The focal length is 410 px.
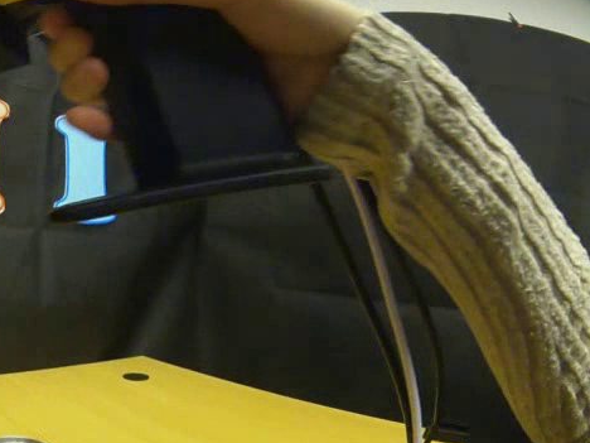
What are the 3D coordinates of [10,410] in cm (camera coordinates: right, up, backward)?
(-38.4, -29.9, -40.0)

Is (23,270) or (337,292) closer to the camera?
(23,270)

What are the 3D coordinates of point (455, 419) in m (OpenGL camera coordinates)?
(0.470, -0.508, -0.883)

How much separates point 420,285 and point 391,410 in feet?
1.146

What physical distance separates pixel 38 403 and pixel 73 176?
53.6cm

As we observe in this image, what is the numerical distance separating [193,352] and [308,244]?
0.417 metres

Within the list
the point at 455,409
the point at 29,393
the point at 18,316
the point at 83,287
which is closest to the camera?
the point at 29,393

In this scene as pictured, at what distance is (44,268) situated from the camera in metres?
0.670

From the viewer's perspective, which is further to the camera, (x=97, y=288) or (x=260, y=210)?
(x=260, y=210)

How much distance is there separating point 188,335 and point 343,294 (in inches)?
16.22

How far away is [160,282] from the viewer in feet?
3.102

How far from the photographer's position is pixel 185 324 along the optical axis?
3.266ft

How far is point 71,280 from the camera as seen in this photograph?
0.722 metres

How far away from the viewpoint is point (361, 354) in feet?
2.993

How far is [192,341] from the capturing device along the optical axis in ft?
3.042

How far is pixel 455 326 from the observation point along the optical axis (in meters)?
0.977

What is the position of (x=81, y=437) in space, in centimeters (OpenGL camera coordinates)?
(-24.4, -29.9, -37.3)

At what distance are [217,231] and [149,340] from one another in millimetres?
354

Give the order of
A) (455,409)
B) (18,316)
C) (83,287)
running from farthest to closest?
(455,409), (83,287), (18,316)

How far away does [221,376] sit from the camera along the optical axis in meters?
0.858

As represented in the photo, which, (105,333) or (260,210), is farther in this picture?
(260,210)

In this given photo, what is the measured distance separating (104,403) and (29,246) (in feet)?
1.243

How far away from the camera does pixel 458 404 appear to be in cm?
89.8
